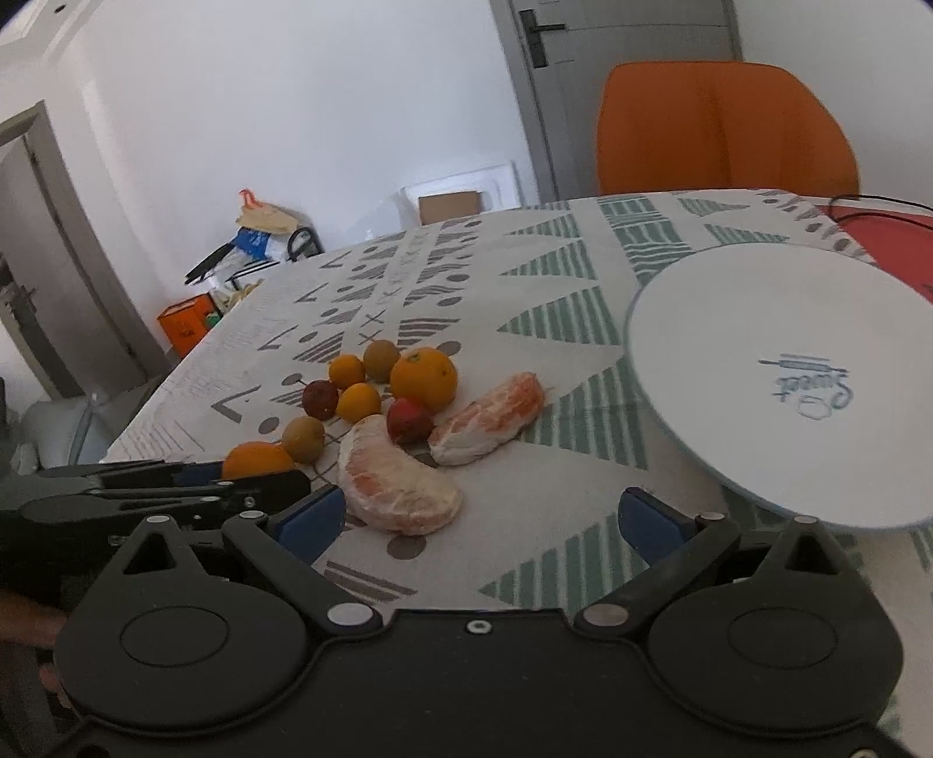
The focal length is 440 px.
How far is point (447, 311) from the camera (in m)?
0.312
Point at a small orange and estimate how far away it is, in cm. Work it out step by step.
Location: (423, 375)
Edges: (395, 364), (456, 390)
Apparent size = √((456 - 395)² + (390 - 364)²) = 66 px
Real size ≈ 3.6 cm
Distance from the camera = focal length × real size / apparent size = 440 × 3.6 / 66 = 24.0 cm
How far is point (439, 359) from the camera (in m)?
0.238
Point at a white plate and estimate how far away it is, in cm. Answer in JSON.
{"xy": [785, 361], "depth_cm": 19.5}
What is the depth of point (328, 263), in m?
0.504
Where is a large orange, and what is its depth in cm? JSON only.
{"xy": [251, 459], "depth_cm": 20.3}
